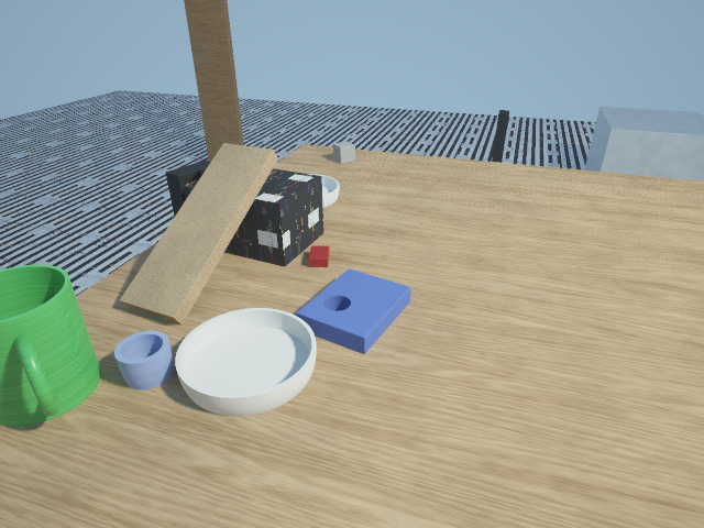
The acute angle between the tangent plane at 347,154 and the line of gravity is 0 degrees.
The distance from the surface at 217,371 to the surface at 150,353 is 6.4 cm.
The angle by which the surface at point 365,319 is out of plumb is 90 degrees.
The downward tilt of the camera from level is 30 degrees.
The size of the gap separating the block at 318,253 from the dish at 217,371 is 11.9 cm.
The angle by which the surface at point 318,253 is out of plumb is 88 degrees.
